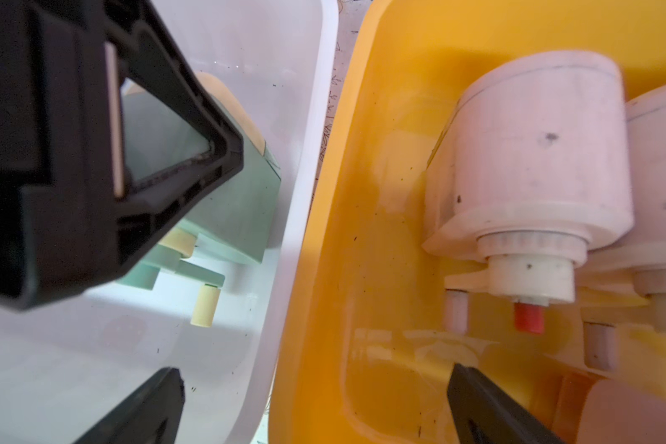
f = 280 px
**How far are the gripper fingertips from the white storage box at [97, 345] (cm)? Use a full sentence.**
Measured from the fingertips, the white storage box is 16.1 cm away.

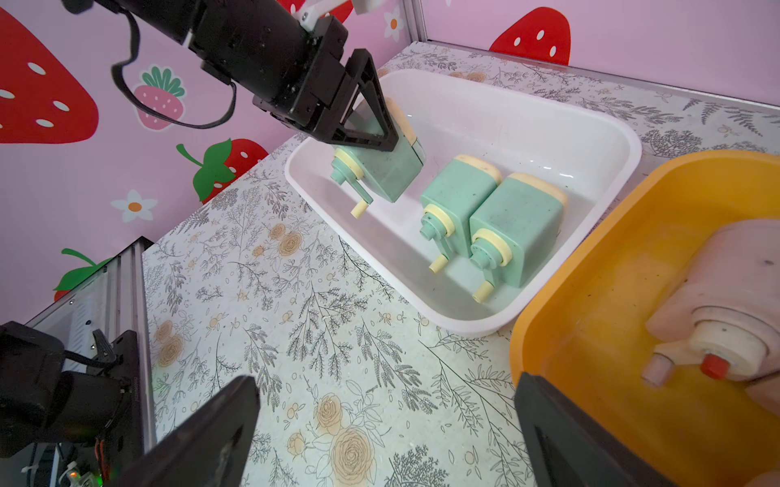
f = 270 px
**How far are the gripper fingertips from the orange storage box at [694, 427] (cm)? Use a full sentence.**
Measured from the fingertips, the orange storage box is 23.6 cm away.

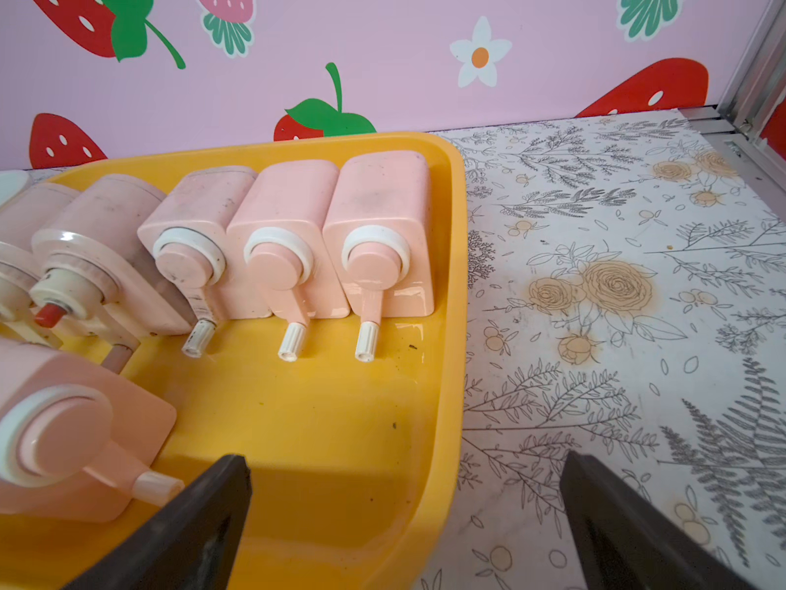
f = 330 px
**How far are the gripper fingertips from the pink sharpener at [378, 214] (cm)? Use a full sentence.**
Measured from the fingertips, the pink sharpener at [378, 214] is 10.8 cm away.

